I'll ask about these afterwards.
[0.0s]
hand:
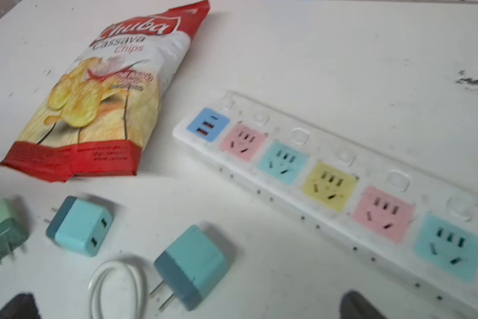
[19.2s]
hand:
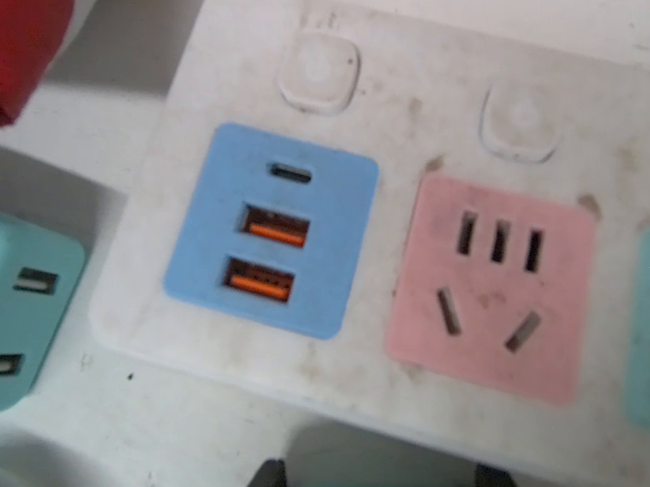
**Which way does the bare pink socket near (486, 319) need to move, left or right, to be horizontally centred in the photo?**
left

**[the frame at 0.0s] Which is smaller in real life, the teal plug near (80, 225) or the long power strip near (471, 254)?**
teal plug

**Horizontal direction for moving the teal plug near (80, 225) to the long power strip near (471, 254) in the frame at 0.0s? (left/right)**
right

